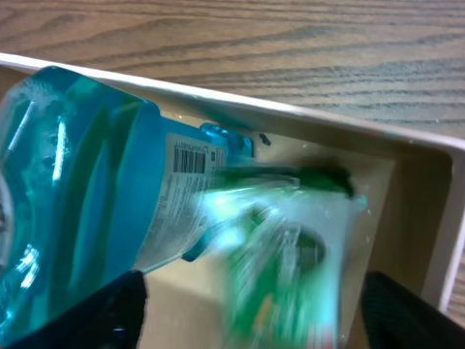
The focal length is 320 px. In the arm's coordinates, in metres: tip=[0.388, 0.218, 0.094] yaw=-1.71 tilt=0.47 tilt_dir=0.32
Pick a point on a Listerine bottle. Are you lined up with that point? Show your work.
Listerine bottle: at (104, 166)
Where the gripper would land: (285, 228)
Error right in the image ≈ -0.033 m
Error up in the image ≈ 0.036 m
Image right, in the arm's axes = (cos(yaw), sin(yaw)) = (cos(-1.71), sin(-1.71)) = (-0.139, -0.990)
Image up, in the arm's axes = (-sin(yaw), cos(yaw)) = (0.990, -0.139)
Move = error right · image right + error up · image up = -0.033 · (-0.139, -0.990) + 0.036 · (0.990, -0.139) = (0.040, 0.028) m
Target = tip + move = (0.388, 0.218) + (0.040, 0.028) = (0.428, 0.246) m
Length of the move = √(0.040² + 0.028²) = 0.049 m
Lined up (within 0.02 m)? 0.049 ≥ 0.02, so no
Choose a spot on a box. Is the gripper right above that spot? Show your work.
Box: at (417, 169)
Where the gripper would land: (285, 228)
Error right in the image ≈ 0.073 m
Error up in the image ≈ 0.036 m
Image right, in the arm's axes = (cos(yaw), sin(yaw)) = (cos(-1.71), sin(-1.71)) = (-0.139, -0.990)
Image up, in the arm's axes = (-sin(yaw), cos(yaw)) = (0.990, -0.139)
Move = error right · image right + error up · image up = 0.073 · (-0.139, -0.990) + 0.036 · (0.990, -0.139) = (0.025, -0.077) m
Target = tip + move = (0.388, 0.218) + (0.025, -0.077) = (0.413, 0.141) m
Length of the move = √(0.025² + (-0.077)²) = 0.081 m
Lined up (within 0.02 m)? 0.081 ≥ 0.02, so no
